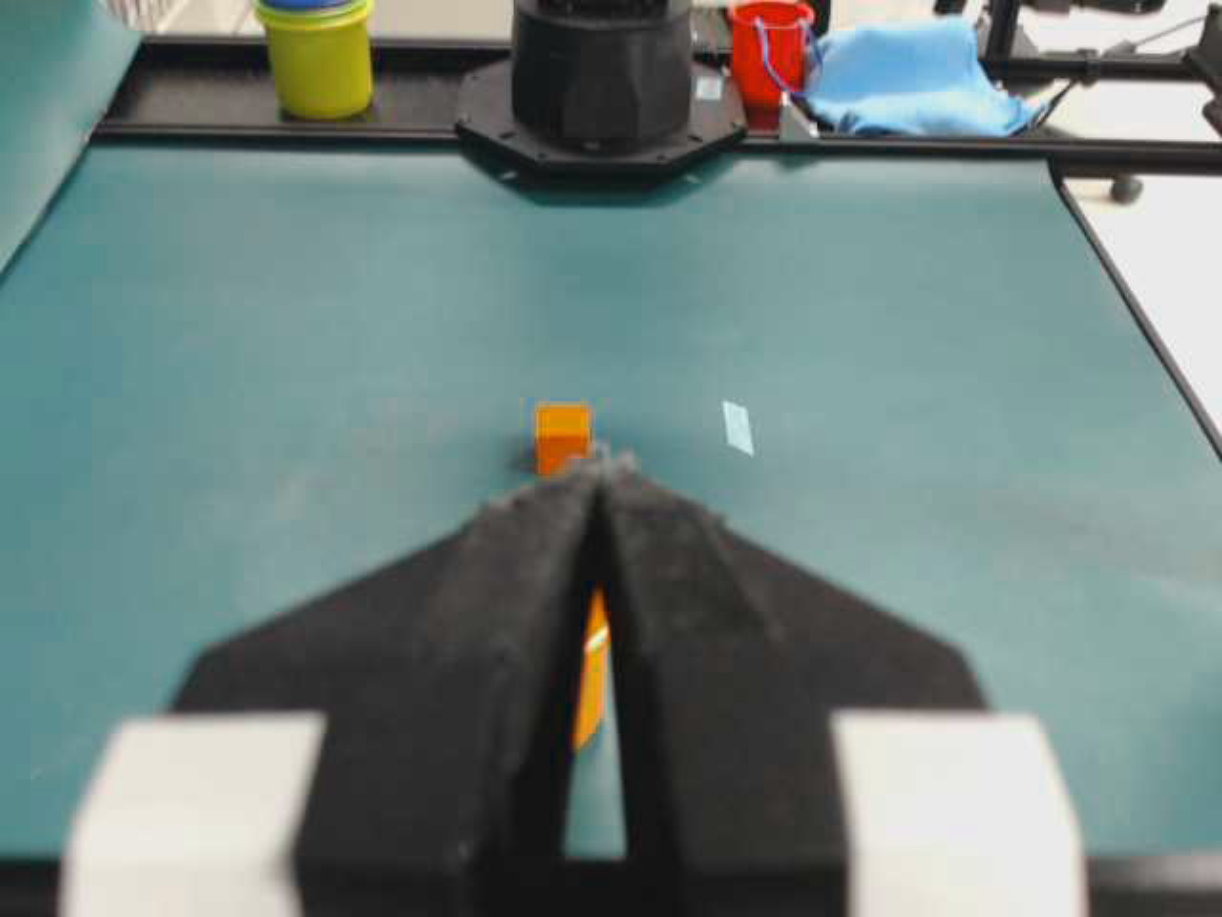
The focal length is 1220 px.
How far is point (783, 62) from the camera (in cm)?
103.5
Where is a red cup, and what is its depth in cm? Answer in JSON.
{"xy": [770, 48], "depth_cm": 103.0}
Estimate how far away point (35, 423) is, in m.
0.615
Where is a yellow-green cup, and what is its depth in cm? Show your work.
Position in the image: (319, 52)
Edges: (270, 61), (371, 61)
Apparent span = 371 − 270 = 101 px
Actual span ≈ 7.9 cm
Depth = focal length × actual span ÷ apparent span = 1220 × 7.9 ÷ 101 = 95.4 cm
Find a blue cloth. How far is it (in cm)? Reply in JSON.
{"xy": [919, 77], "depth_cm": 101.4}
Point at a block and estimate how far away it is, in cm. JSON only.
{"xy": [562, 436], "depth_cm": 57.3}
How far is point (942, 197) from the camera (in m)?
0.885
